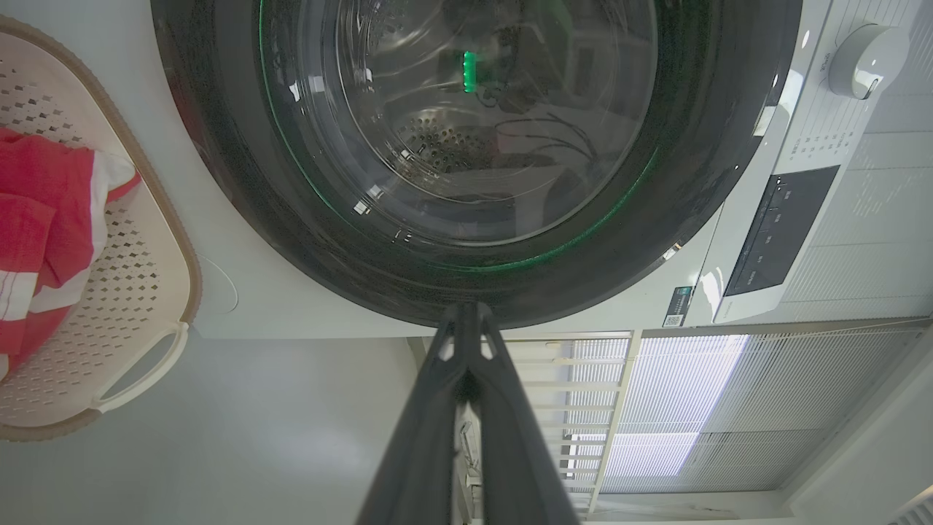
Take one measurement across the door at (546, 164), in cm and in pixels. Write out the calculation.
Physical span ≈ 48.2 cm
Edges: (206, 164), (745, 164)
Apparent span = 745 - 206 = 539 px
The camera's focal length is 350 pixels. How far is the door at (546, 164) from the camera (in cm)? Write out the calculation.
Distance from the camera = focal length * physical span / apparent span = 350 * 48.2 / 539 = 31.3 cm
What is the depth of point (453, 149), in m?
0.38
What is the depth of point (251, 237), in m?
0.42
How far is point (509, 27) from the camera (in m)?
0.31
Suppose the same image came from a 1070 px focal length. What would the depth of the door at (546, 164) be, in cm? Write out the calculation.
Distance from the camera = focal length * physical span / apparent span = 1070 * 48.2 / 539 = 95.7 cm
